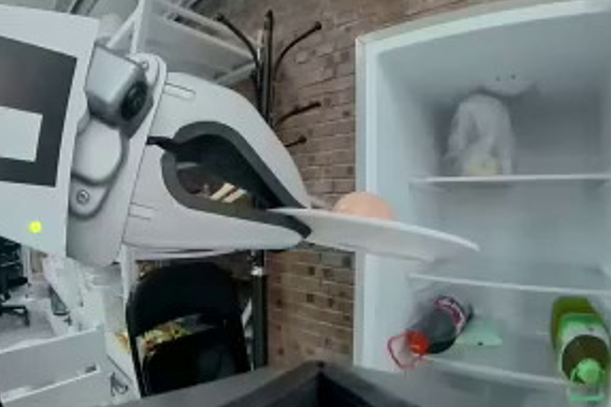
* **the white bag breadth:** 6 inches
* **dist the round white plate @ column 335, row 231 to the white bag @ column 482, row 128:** 24 inches
